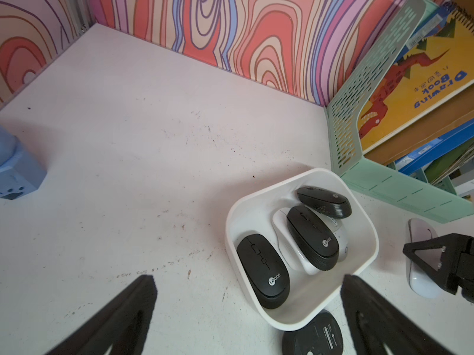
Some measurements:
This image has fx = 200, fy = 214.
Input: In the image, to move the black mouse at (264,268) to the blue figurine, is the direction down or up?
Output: up
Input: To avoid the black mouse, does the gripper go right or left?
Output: left
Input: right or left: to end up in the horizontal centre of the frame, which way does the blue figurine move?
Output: right
